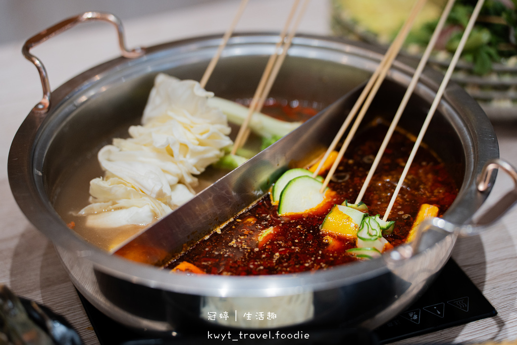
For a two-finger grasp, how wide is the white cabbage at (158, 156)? About 61 mm
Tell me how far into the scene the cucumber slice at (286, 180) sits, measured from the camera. About 400 mm
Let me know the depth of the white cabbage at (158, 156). About 410 mm
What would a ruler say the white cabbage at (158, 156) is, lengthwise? About 128 mm
